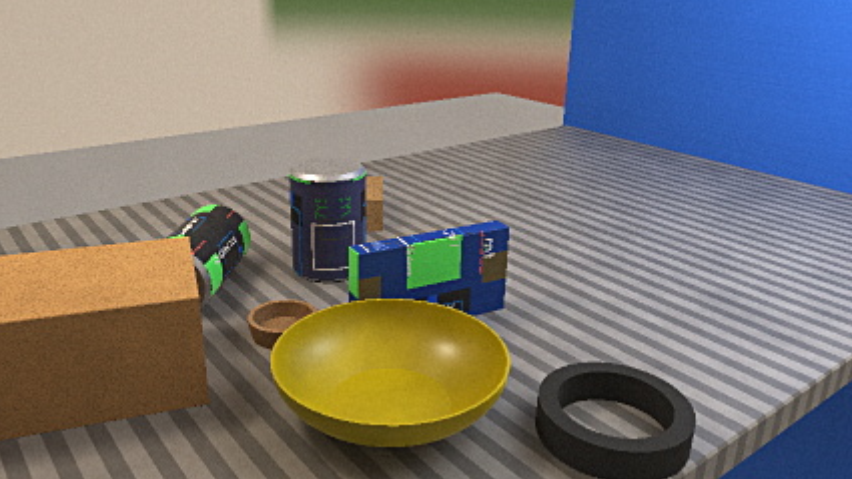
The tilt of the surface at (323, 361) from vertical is 55 deg.
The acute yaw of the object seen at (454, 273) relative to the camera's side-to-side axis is 29 deg.
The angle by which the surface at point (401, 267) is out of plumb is 0 deg.
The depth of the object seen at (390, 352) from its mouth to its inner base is 41 millimetres.
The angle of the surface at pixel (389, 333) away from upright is 47 deg.
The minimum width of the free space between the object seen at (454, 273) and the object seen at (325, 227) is 94 millimetres.
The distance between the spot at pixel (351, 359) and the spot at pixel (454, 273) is 121 millimetres.
